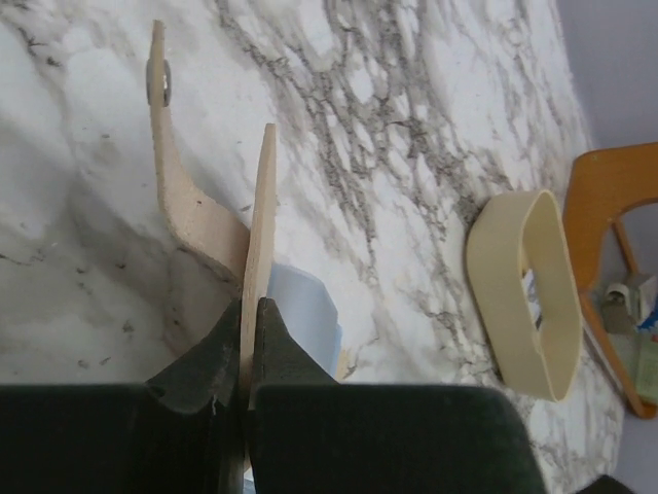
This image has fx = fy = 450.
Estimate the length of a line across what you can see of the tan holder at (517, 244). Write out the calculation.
Physical span ≈ 17.6 cm
Edge pixels: (503, 193), (546, 398)
Span in pixels = √((546 - 503)² + (398 - 193)²) = 209 px
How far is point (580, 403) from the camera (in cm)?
57.9
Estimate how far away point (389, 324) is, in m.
0.286
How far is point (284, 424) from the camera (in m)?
0.032
